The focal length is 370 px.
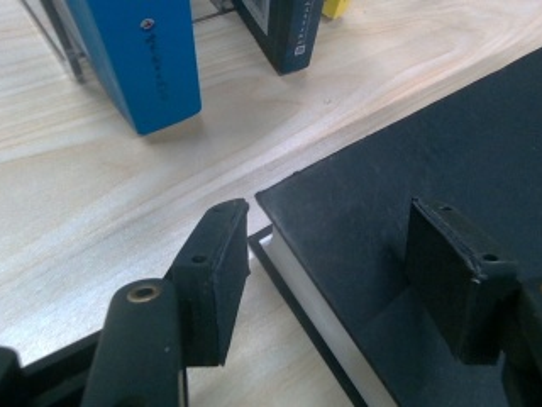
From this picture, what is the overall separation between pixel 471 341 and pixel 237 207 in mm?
61

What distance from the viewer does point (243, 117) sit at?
0.550 feet

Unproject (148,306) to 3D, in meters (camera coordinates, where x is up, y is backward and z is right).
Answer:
(-0.017, -0.064, -0.021)

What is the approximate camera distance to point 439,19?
22.5cm

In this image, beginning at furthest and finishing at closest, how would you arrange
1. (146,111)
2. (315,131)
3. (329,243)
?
(315,131) → (146,111) → (329,243)

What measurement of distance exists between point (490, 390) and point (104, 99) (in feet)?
0.555

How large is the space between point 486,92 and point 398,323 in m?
0.111

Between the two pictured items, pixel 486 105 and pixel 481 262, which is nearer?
pixel 481 262

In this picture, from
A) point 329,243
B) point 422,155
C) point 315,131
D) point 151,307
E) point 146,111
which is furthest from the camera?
point 315,131

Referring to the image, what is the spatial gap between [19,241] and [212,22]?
132 mm

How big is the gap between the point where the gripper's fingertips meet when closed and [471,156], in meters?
0.058

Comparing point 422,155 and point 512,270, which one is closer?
point 512,270

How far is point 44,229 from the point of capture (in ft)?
0.441

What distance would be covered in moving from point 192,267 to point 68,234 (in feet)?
0.285

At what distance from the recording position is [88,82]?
162 millimetres

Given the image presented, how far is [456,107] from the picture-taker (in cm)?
13.5

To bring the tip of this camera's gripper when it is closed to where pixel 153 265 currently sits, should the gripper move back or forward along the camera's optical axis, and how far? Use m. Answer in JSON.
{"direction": "forward", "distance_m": 0.022}

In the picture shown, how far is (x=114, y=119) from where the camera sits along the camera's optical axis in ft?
0.514

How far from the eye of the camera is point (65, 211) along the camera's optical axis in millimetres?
138

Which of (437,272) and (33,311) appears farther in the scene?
(33,311)

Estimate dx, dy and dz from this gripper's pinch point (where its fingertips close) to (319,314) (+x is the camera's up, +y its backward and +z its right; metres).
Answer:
(-0.028, -0.005, -0.001)

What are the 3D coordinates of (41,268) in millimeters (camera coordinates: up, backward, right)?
(-22, -129, -78)

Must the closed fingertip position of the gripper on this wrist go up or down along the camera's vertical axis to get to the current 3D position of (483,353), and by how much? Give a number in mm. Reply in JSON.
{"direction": "down", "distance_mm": 22}

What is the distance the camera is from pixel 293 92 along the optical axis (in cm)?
17.9

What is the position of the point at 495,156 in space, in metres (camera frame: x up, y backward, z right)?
(0.017, -0.125, 0.080)

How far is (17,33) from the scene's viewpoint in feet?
0.545
